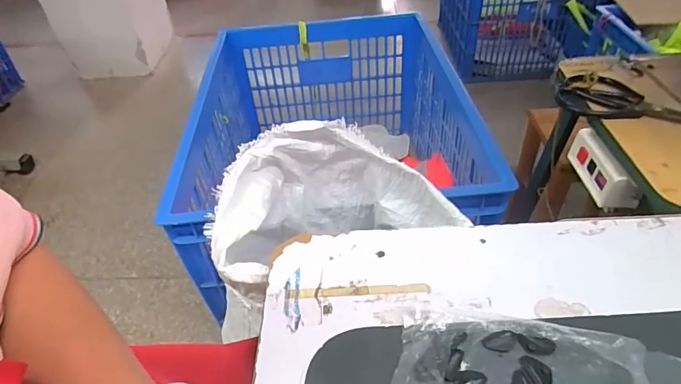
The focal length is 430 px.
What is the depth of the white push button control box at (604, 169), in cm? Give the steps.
Opposite edges: (577, 133), (636, 208)
True size ≈ 12.7 cm
Size in pixels = √((636 − 577)² + (208 − 133)²) = 95 px
Distance = focal length × true size / size in pixels = 430 × 12.7 / 95 = 57.5 cm
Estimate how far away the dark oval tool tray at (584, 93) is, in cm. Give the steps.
Opposite edges: (555, 91), (643, 101)
True size ≈ 12.4 cm
Size in pixels = √((643 − 555)² + (101 − 91)²) = 89 px
Distance = focal length × true size / size in pixels = 430 × 12.4 / 89 = 59.9 cm
